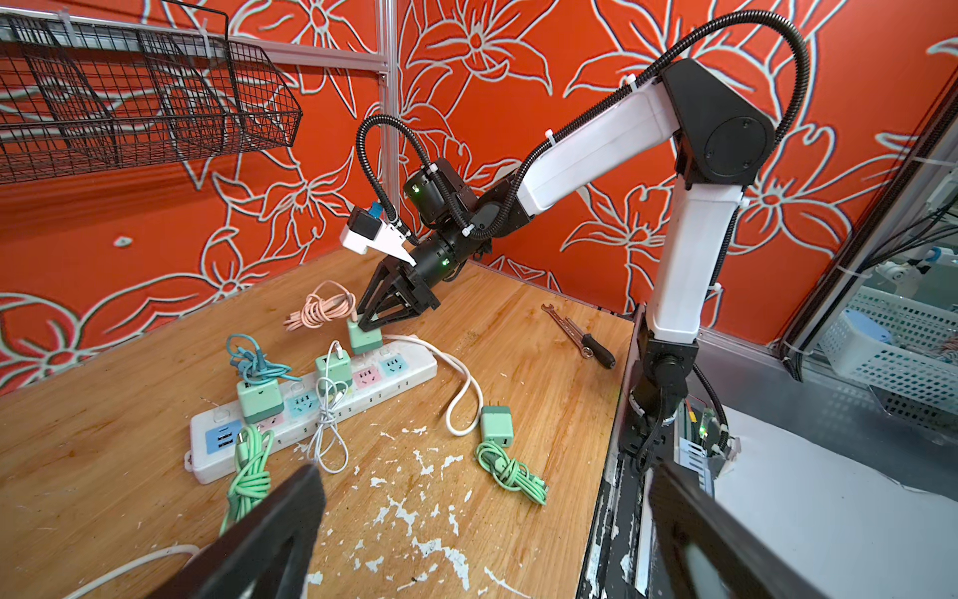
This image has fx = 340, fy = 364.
The lateral move that lines the hand up with the free pink socket at (365, 375) is 0.17 m to the left.
From the end effector fingertips to the power strip at (212, 464) it is 0.43 m.
